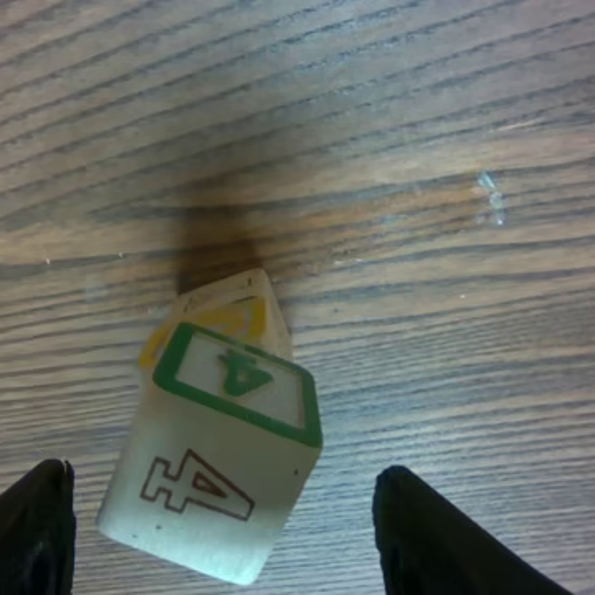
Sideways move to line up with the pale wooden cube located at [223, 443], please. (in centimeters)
0.2 cm left.
